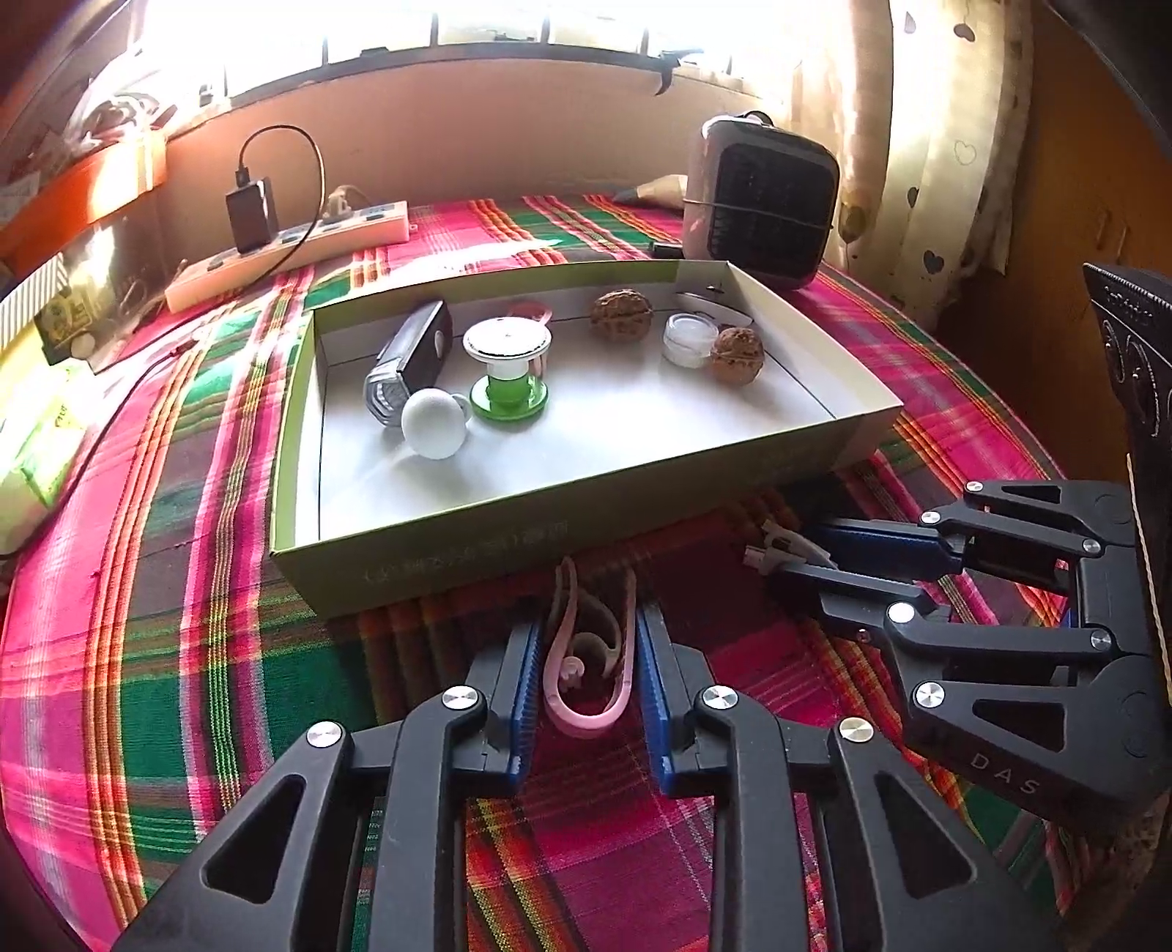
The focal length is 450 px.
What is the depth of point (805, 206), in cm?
25.1
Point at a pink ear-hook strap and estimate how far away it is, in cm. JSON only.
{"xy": [587, 685], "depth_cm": 11.6}
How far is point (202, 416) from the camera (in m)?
0.173
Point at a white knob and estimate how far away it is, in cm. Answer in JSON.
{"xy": [434, 433], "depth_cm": 15.1}
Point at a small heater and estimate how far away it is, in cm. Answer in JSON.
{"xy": [762, 198], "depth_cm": 25.2}
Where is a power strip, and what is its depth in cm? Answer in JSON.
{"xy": [354, 232], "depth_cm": 30.6}
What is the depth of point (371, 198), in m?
0.427
